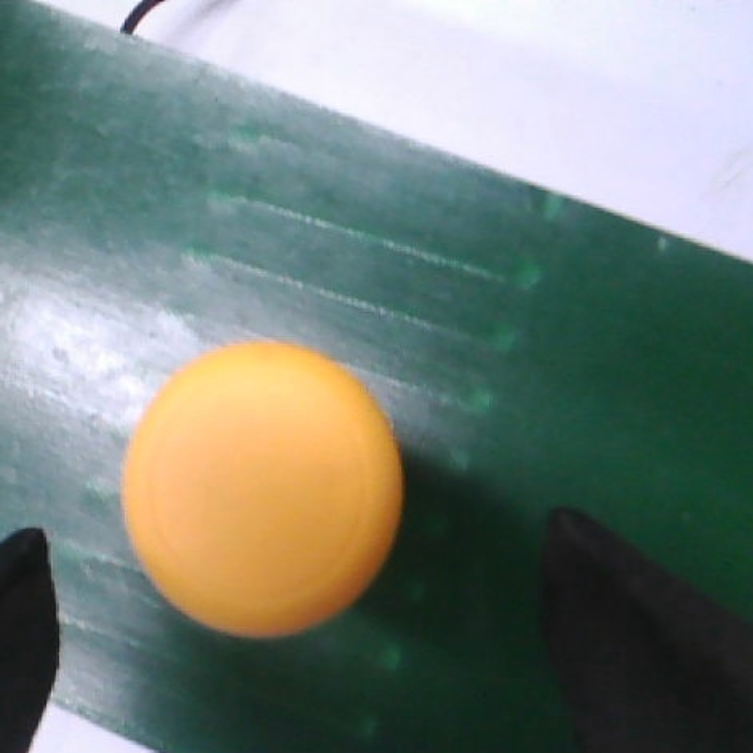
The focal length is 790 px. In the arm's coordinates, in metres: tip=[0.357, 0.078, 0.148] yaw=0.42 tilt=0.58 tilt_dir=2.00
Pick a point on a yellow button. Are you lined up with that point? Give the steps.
Yellow button: pixel (264, 486)
Going straight down, the gripper lands at: (309, 581)
Gap right in the image ~ -0.006 m
Gap up in the image ~ 0.014 m
Image right, in the arm's axes = (cos(yaw), sin(yaw)) = (cos(0.42), sin(0.42)) = (0.913, 0.408)
Image up, in the arm's axes = (-sin(yaw), cos(yaw)) = (-0.408, 0.913)
Move = gap right * image right + gap up * image up = -0.006 * (0.913, 0.408) + 0.014 * (-0.408, 0.913) = (-0.011, 0.010) m
Goal = tip + move = (0.357, 0.078) + (-0.011, 0.010) = (0.346, 0.088) m
Distance to move = sqrt((-0.011)**2 + 0.010**2) = 0.015 m
Lined up (within 0.02 m)? 0.015 < 0.02, so yes
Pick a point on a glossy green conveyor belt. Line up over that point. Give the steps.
Glossy green conveyor belt: pixel (40, 207)
Going straight down, the gripper lands at: (309, 581)
Gap right in the image ~ -0.061 m
Gap up in the image ~ 0.085 m
Image right, in the arm's axes = (cos(yaw), sin(yaw)) = (cos(0.42), sin(0.42)) = (0.913, 0.408)
Image up, in the arm's axes = (-sin(yaw), cos(yaw)) = (-0.408, 0.913)
Move = gap right * image right + gap up * image up = -0.061 * (0.913, 0.408) + 0.085 * (-0.408, 0.913) = (-0.090, 0.053) m
Goal = tip + move = (0.357, 0.078) + (-0.090, 0.053) = (0.267, 0.131) m
Distance to move = sqrt((-0.090)**2 + 0.053**2) = 0.104 m
Lined up before the move (within 0.02 m)? 0.104 >= 0.02, so no
